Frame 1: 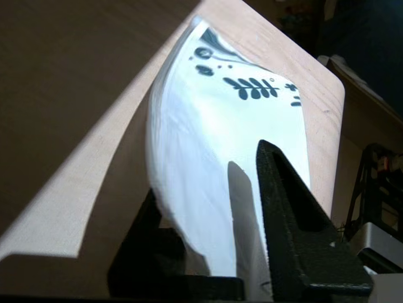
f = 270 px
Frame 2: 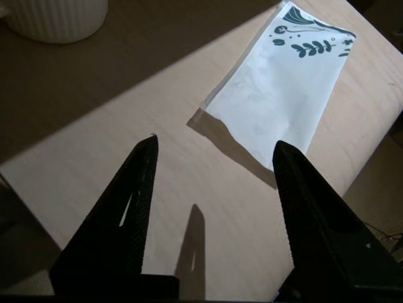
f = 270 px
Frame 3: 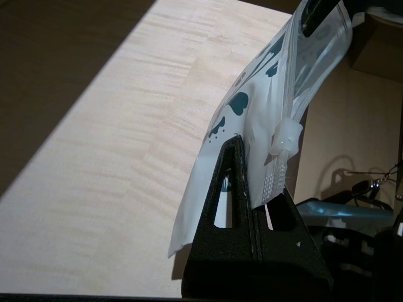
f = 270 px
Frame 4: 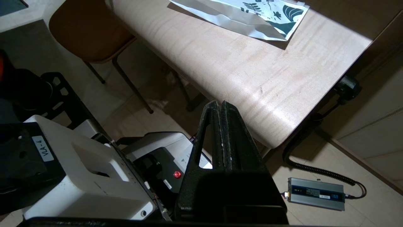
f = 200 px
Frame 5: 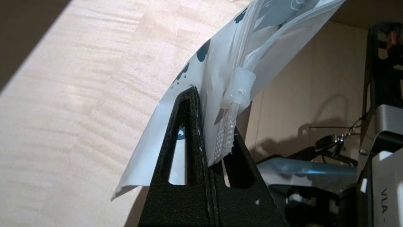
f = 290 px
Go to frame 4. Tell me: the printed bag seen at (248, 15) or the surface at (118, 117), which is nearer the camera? the printed bag seen at (248, 15)
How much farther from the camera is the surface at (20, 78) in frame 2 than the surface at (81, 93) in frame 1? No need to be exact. 27 mm
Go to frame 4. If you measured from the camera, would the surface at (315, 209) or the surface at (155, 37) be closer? the surface at (155, 37)
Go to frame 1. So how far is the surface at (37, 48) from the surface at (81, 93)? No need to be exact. approx. 40 mm
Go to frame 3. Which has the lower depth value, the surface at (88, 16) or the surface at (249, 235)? the surface at (249, 235)
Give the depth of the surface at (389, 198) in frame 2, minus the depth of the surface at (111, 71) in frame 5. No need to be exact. 1027 mm
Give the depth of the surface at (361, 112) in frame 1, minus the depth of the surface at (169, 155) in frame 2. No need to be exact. 1121 mm
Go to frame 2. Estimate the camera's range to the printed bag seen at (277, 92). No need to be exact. approx. 282 mm
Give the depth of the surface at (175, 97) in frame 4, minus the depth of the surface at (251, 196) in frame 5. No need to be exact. 1138 mm
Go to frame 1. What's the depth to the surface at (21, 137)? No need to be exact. approx. 149 mm
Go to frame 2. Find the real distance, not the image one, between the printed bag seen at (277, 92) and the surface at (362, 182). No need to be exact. approx. 1185 mm
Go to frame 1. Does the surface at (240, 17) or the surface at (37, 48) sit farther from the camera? the surface at (240, 17)
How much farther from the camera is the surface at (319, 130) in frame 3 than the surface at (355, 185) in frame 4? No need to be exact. 277 mm
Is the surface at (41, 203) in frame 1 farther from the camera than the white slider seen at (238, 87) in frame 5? yes
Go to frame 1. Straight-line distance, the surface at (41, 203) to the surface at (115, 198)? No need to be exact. approx. 37 mm
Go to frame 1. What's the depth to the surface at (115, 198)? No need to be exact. approx. 158 mm
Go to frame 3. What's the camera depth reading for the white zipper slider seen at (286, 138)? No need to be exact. approx. 89 mm
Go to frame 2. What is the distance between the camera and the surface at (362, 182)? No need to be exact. approx. 1251 mm
